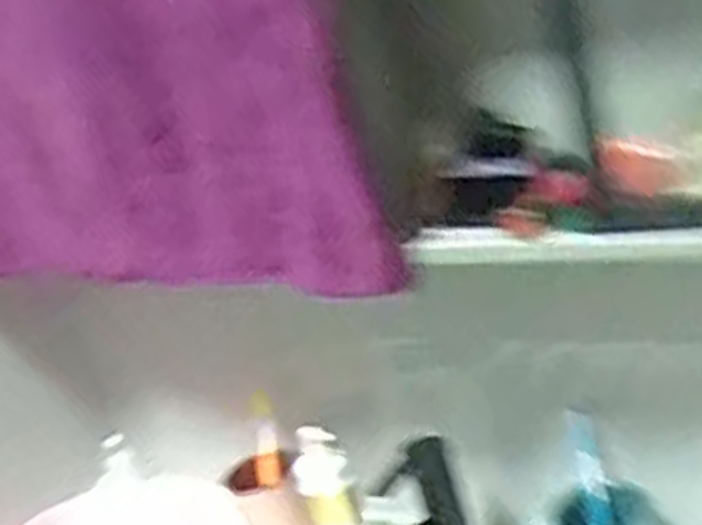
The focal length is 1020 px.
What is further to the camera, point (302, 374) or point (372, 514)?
point (302, 374)

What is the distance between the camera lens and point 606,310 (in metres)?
1.153

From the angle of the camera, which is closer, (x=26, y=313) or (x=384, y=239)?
(x=384, y=239)

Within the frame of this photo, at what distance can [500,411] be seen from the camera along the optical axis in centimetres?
118.7

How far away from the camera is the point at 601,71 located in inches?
26.21

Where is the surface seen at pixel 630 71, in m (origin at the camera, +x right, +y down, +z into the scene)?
(0.181, -0.124, 0.665)

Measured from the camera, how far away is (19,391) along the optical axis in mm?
1183

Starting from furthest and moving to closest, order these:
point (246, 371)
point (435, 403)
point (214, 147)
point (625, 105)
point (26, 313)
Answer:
1. point (246, 371)
2. point (435, 403)
3. point (26, 313)
4. point (214, 147)
5. point (625, 105)

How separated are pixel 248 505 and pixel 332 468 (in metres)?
0.130

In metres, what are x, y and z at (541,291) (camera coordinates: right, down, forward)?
(0.220, 0.034, 1.172)

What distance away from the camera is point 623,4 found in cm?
64.7

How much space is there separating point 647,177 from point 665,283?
0.478 meters

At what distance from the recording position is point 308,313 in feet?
4.882

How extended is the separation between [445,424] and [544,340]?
0.155 m

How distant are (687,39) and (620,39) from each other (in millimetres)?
46

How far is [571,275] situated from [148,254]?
480mm

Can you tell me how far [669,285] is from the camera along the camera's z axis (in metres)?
1.125

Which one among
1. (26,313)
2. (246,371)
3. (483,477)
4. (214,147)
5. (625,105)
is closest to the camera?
(625,105)

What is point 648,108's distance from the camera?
0.674 meters

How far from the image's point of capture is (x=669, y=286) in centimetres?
112.5

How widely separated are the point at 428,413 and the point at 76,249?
471 mm

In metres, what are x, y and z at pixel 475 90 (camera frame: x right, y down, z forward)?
(0.091, -0.125, 0.752)

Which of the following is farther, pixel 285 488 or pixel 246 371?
pixel 246 371
